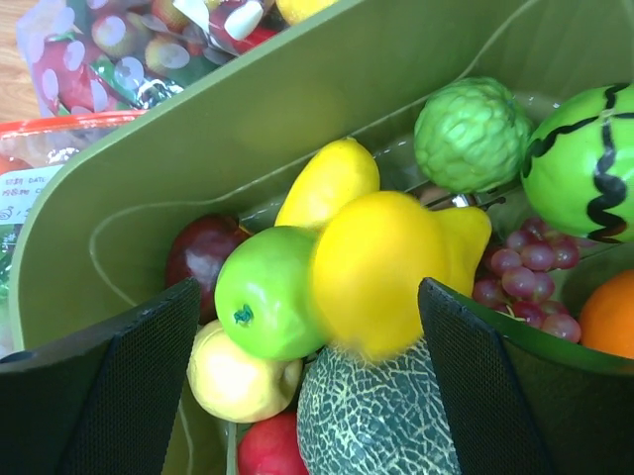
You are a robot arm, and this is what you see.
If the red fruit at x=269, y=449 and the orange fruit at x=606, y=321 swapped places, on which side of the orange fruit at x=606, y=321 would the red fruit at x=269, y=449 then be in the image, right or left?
right
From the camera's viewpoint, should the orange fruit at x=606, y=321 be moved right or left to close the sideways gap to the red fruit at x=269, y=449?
left
